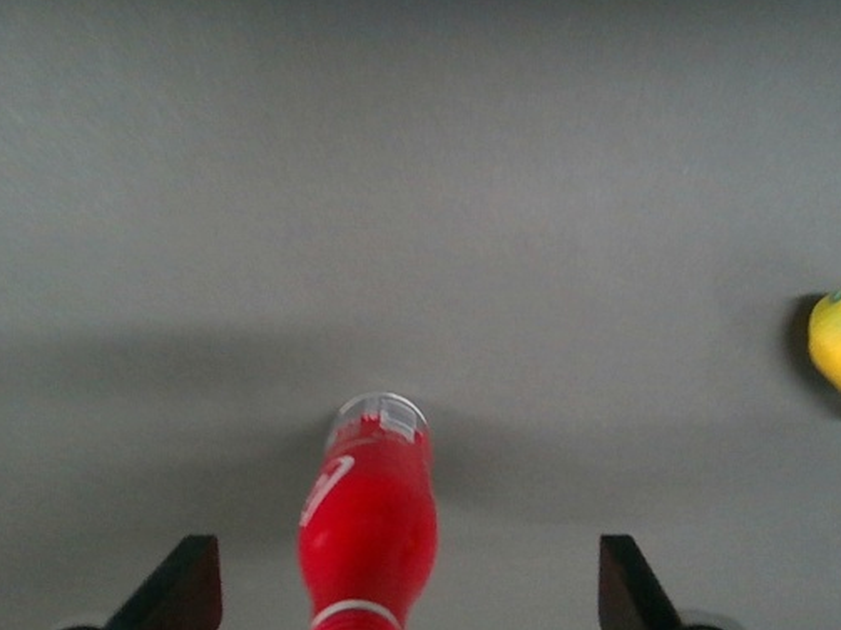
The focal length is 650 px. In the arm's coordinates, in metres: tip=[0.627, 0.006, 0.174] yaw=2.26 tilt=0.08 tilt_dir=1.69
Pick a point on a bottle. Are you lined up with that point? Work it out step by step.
Bottle: at (368, 545)
Spot straight below the gripper: (401, 375)
Error right in the image ≈ -0.011 m
Error up in the image ≈ -0.021 m
Image right, in the arm's axes = (cos(yaw), sin(yaw)) = (cos(2.26), sin(2.26)) = (-0.636, 0.772)
Image up, in the arm's axes = (-sin(yaw), cos(yaw)) = (-0.772, -0.636)
Move = error right × image right + error up × image up = -0.011 × (-0.636, 0.772) + (-0.021) × (-0.772, -0.636) = (0.023, 0.005) m
Target = tip + move = (0.627, 0.006) + (0.023, 0.005) = (0.650, 0.011) m
Distance to move = √(0.023² + 0.005²) = 0.024 m
Lined up (within 0.02 m)? 0.024 ≥ 0.02, so no
